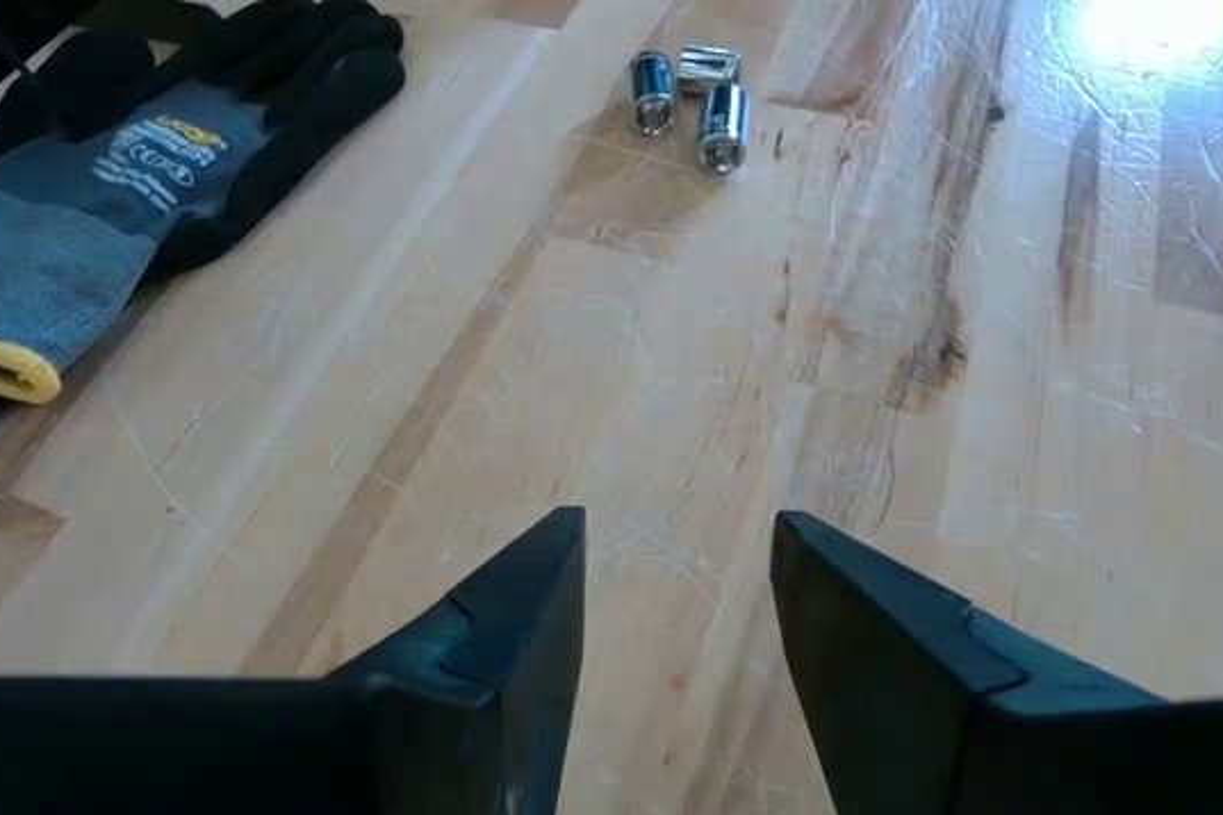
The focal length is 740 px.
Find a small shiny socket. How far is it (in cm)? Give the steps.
Position in the image: (654, 80)
Edge pixels: (653, 51), (653, 135)
Size in pixels = 135 - 51 = 84 px
Physical size ≈ 3.0 cm
Distance = focal length · physical size / size in pixels = 740 · 3.0 / 84 = 26.4 cm
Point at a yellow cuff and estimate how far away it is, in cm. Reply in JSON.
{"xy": [10, 372], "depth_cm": 21.4}
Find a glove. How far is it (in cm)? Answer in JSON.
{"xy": [121, 201], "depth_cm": 24.4}
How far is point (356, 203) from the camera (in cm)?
26.2
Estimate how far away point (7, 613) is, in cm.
19.4
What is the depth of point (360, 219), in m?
0.26
